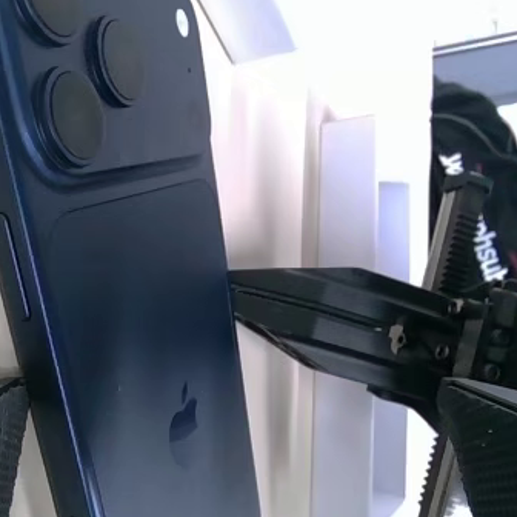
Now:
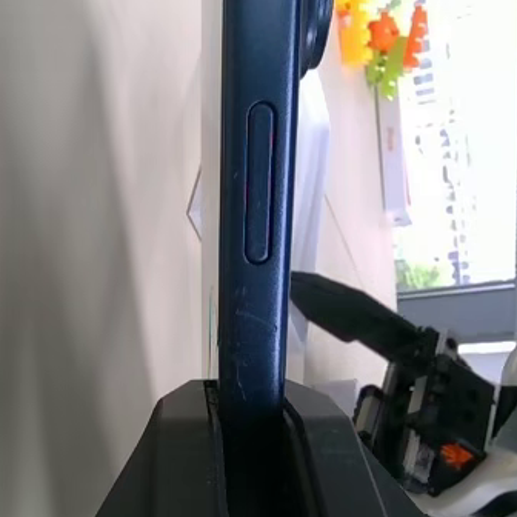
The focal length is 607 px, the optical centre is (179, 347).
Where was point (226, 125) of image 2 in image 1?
moved
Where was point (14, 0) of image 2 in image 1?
out of view
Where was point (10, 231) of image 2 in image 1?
out of view
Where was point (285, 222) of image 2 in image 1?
moved
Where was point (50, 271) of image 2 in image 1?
out of view
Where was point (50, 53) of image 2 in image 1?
out of view
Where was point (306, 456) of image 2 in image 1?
on the gripper
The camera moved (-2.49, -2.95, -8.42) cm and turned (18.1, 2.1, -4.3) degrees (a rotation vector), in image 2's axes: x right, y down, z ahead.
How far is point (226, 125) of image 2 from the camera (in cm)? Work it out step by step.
Match in image 1: it moved, so can't triangulate
Depth by eye ≈ 7.6 cm
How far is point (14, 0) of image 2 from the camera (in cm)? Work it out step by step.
Match in image 1: out of view, so can't triangulate
Depth by eye ≈ 13.4 cm
